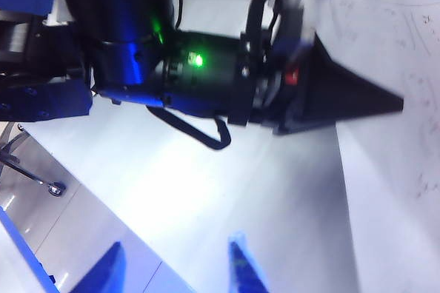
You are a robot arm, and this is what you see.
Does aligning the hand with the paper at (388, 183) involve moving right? Yes.
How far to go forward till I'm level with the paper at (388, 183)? About 13.4cm, forward only.
